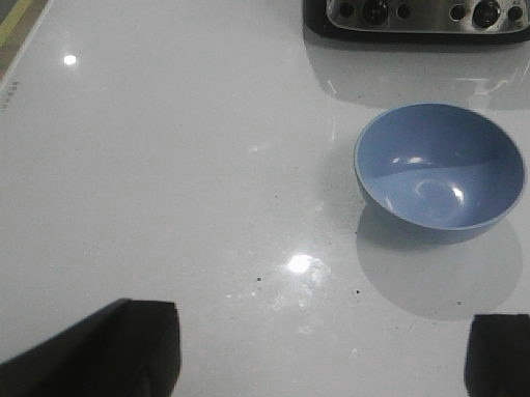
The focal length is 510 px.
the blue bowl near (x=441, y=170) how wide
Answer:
About 133 mm
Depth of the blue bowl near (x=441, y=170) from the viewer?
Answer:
About 460 mm
